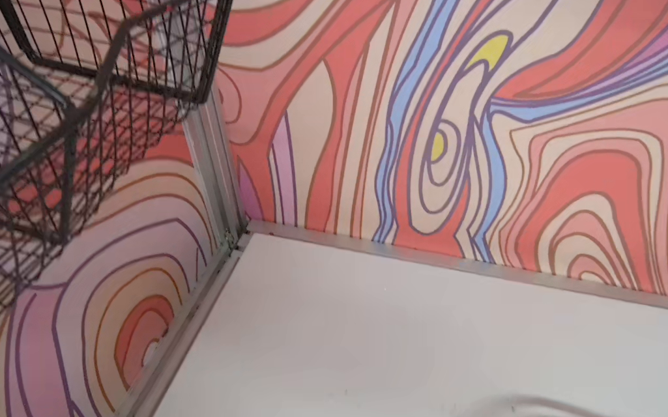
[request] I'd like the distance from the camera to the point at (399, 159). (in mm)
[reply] 520 millimetres
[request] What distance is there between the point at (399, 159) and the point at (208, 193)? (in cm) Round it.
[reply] 25 centimetres
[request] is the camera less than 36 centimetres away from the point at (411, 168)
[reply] no
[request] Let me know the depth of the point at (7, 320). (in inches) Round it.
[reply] 13 inches
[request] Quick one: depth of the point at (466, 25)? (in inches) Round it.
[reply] 17 inches
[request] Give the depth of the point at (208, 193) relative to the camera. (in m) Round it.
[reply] 0.59 metres
